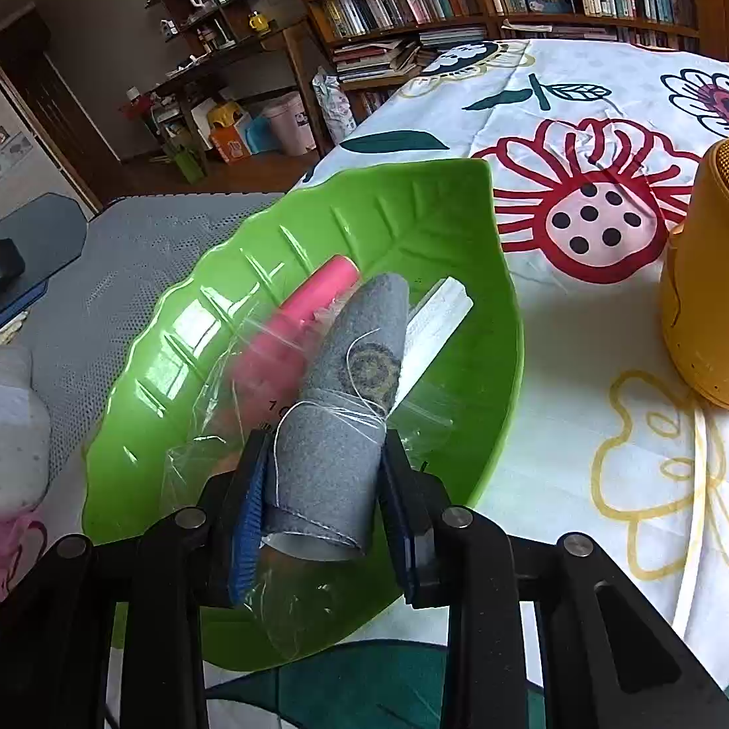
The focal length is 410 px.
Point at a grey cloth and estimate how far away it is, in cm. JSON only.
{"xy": [329, 440], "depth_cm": 10.1}
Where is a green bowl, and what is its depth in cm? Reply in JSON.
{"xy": [417, 219], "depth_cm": 20.1}
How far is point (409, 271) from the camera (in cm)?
19.8
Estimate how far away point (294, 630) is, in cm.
9.6
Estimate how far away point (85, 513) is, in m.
0.141
